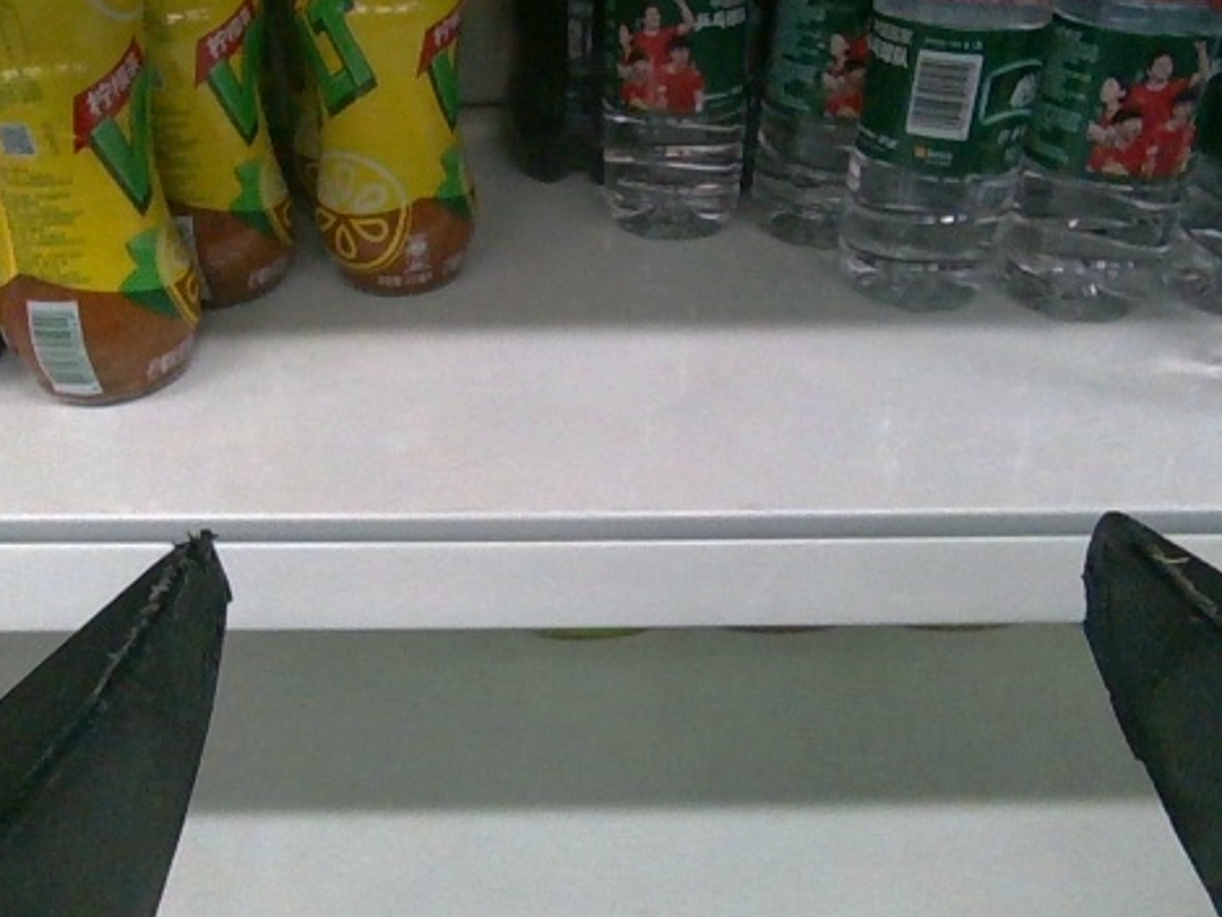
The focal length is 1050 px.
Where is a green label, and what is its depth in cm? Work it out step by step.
Position in the image: (952, 89)
Edges: (867, 84), (1032, 106)
Span in the image = sqrt((1032 - 867)^2 + (106 - 84)^2) = 166 px
Real span ≈ 6.0 cm
Depth = focal length * real span / span in the image = 1050 * 6.0 / 166 = 38.0 cm
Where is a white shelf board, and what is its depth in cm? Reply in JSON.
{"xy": [611, 428], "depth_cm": 35.9}
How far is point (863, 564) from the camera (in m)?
0.318
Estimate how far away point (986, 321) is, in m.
0.420
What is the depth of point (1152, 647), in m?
0.090
